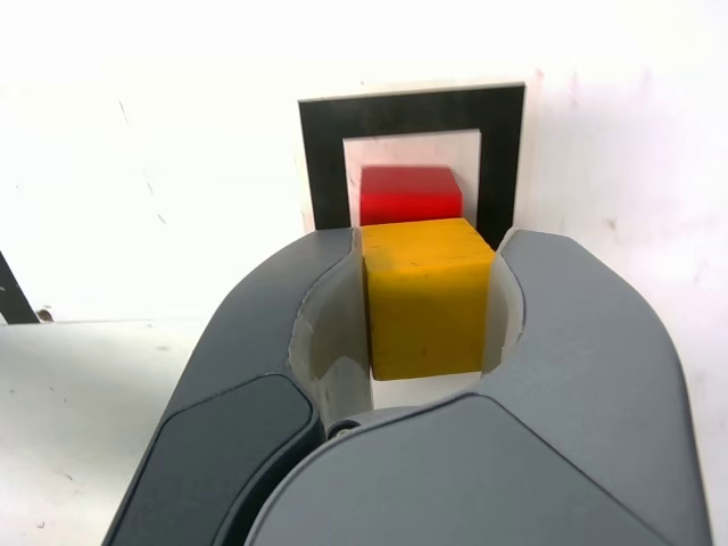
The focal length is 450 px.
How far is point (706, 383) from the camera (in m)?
0.262
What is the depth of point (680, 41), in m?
0.176
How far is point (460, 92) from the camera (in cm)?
18.8
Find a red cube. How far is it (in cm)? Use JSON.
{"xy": [395, 193], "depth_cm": 17.5}
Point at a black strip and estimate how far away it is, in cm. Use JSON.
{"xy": [491, 110], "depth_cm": 19.1}
